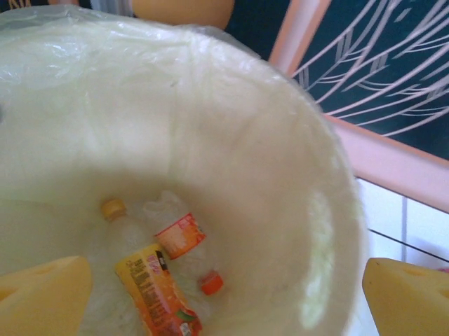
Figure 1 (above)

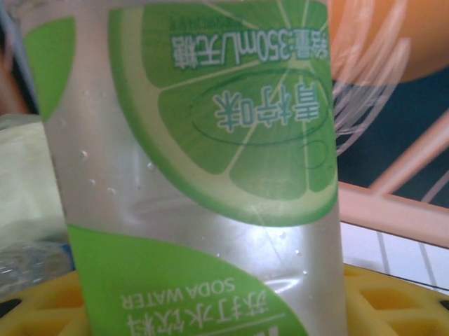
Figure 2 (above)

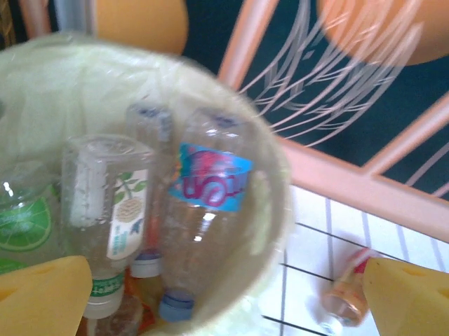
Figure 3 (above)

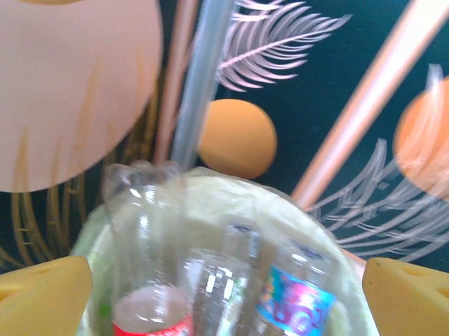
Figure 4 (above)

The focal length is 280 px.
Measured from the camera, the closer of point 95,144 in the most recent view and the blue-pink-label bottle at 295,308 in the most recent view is the blue-pink-label bottle at 295,308 in the most recent view.
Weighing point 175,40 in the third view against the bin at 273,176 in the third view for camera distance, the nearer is the bin at 273,176 in the third view.
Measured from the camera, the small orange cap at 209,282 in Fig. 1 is 37.6 centimeters away.
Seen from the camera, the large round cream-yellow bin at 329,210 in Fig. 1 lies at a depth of 17.7 centimeters.
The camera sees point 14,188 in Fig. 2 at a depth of 26.1 centimeters.
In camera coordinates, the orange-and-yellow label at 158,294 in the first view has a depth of 33.2 centimeters.
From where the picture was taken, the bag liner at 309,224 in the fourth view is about 33.1 centimeters away.
